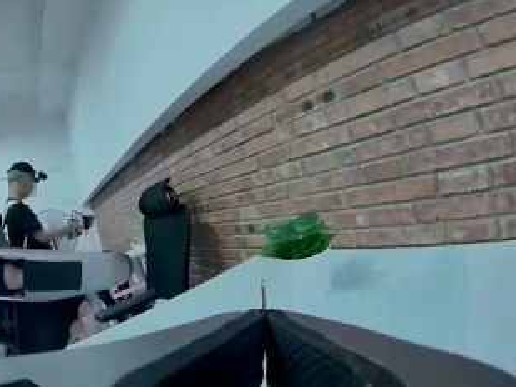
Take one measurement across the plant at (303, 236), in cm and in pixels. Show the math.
Real span ≈ 13.8 cm
Edge pixels: (262, 250), (327, 228)
Apparent span = √((327 - 262)² + (250 - 228)²) = 69 px
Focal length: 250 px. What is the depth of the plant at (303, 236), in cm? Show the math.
Depth = focal length × real span / apparent span = 250 × 13.8 / 69 = 50.0 cm
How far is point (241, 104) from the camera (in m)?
0.90
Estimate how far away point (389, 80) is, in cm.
55.1
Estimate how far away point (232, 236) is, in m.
1.07
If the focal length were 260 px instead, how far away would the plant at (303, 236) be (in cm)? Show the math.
Depth = focal length × real span / apparent span = 260 × 13.8 / 69 = 52.0 cm
